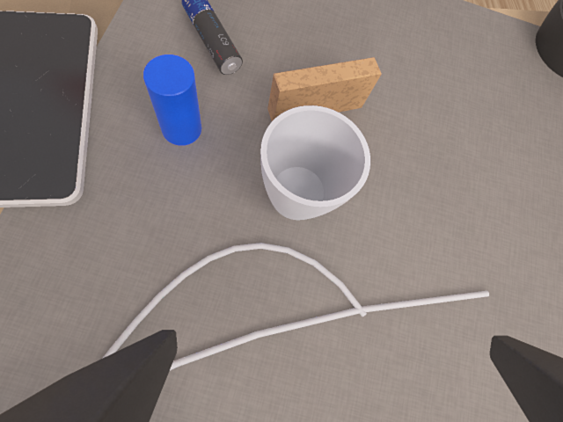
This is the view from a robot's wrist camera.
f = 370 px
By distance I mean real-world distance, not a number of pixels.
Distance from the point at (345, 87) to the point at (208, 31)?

11 centimetres

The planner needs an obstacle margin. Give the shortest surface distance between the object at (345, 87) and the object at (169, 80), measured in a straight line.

5 centimetres

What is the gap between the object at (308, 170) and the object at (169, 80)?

5 centimetres

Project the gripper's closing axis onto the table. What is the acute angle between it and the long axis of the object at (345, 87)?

18 degrees

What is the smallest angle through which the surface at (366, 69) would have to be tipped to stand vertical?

90 degrees

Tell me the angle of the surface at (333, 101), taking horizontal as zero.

90 degrees

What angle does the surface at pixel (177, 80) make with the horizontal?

0 degrees

